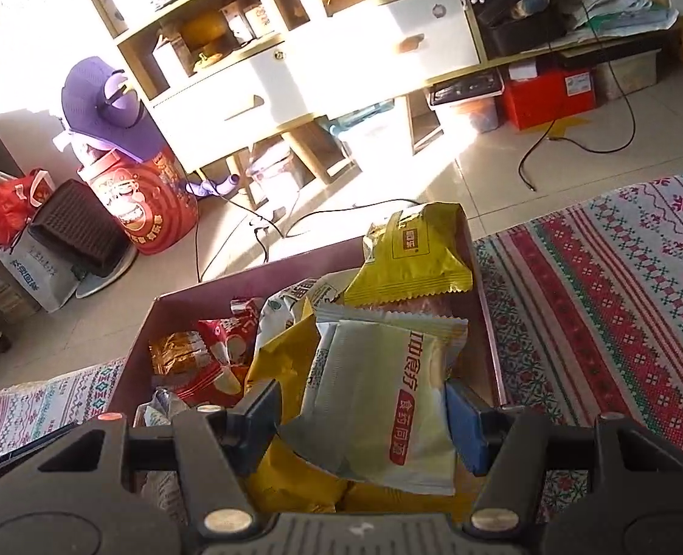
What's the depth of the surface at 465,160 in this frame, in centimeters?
100.5 cm
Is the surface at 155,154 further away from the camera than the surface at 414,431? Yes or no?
yes
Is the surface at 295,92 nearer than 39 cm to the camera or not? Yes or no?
no
